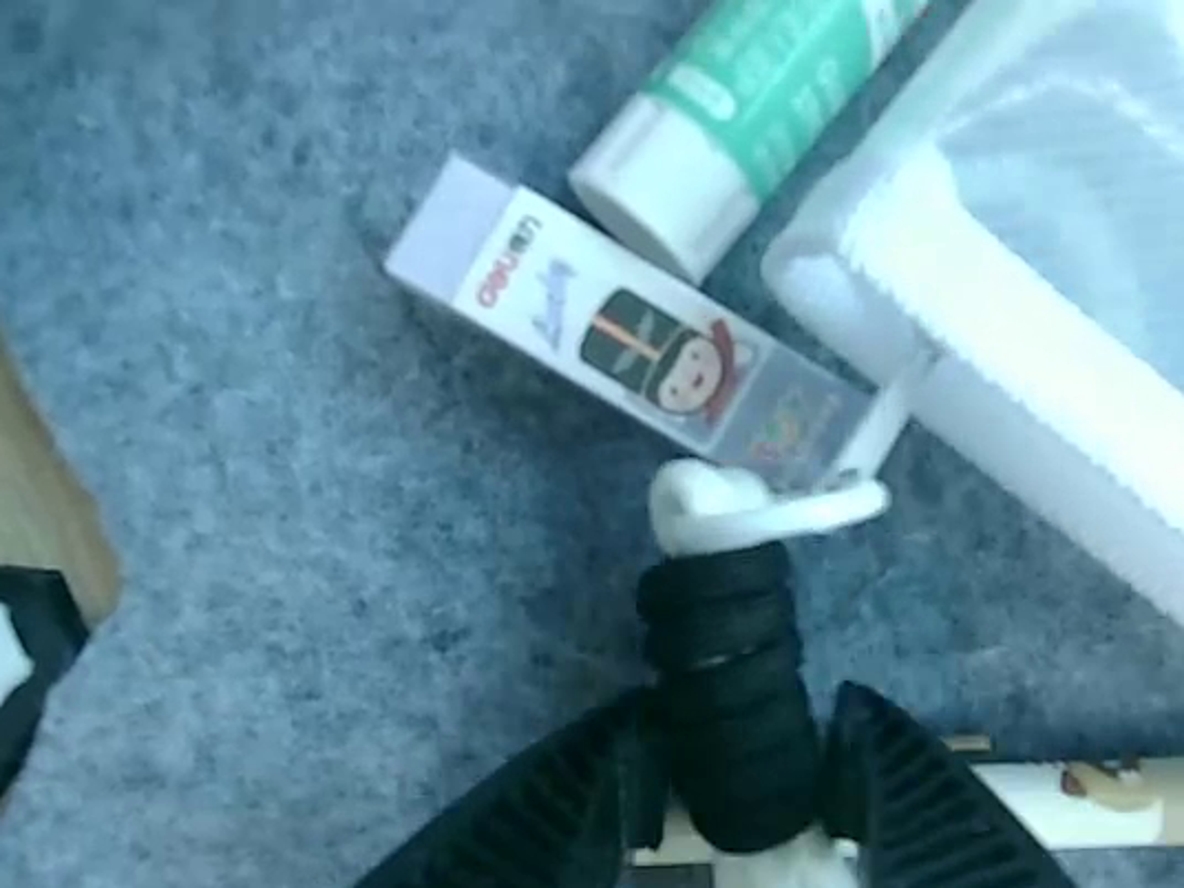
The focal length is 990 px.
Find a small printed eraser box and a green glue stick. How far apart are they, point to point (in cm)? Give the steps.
Small printed eraser box: pixel (630, 332), depth: about 11.6 cm
Green glue stick: pixel (749, 89), depth: about 11.9 cm
Offset across the image: about 3.3 cm
Depth offset = 11.9 - 11.6 = 0.3 cm
Straight-line distance = sqrt(offset across the image^2 + depth offset^2) = sqrt(3.3^2 + 0.3^2) = 3.3 cm
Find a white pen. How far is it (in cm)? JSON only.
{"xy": [719, 630], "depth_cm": 10.8}
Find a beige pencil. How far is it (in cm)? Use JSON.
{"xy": [1149, 796], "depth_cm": 12.7}
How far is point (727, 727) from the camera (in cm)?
10.9
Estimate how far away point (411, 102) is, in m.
0.13
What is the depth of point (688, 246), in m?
0.12
